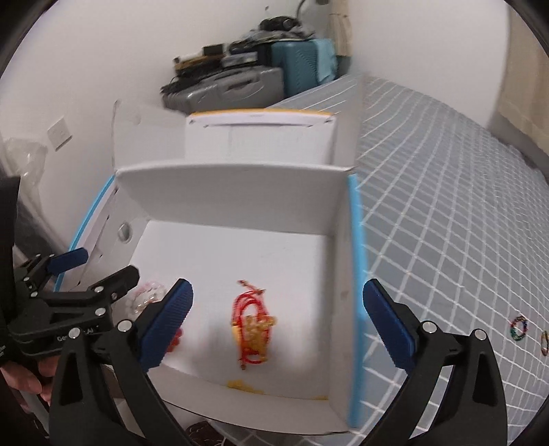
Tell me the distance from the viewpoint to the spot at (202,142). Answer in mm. 438 mm
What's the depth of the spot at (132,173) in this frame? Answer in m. 0.242 m
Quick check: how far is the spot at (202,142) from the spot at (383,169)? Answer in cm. 41.6 cm
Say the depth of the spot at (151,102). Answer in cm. 61.2 cm
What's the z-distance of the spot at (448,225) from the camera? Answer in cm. 31.5 cm
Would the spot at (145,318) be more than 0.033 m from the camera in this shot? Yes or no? Yes
